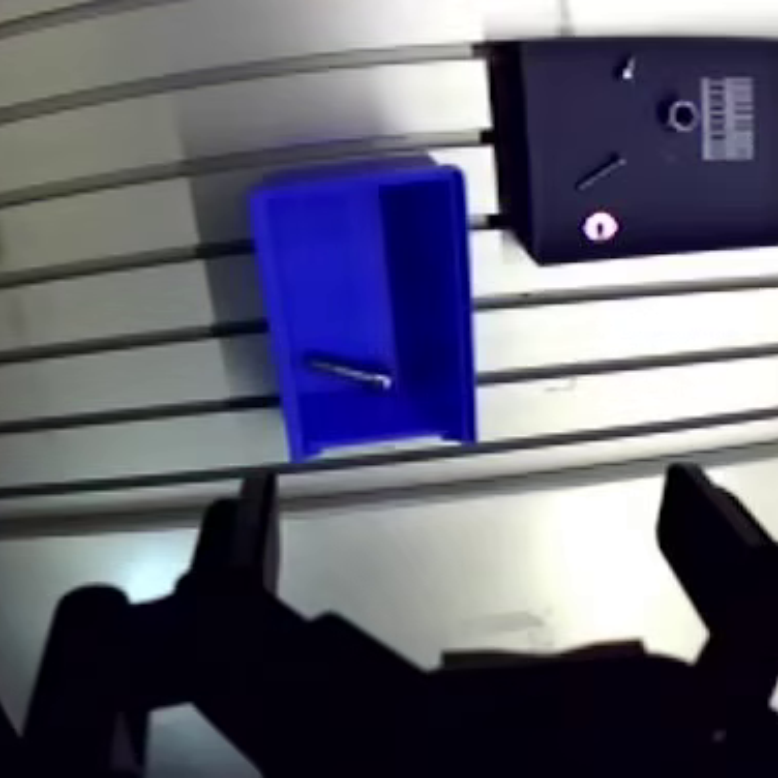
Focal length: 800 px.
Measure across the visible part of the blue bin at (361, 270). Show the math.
Physical span ≈ 10.2 cm
Edge pixels: (267, 317), (471, 299)
Span in pixels = √((471 − 267)² + (317 − 299)²) = 205 px
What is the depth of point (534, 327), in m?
0.475
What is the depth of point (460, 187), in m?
0.364
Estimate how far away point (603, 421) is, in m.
0.505
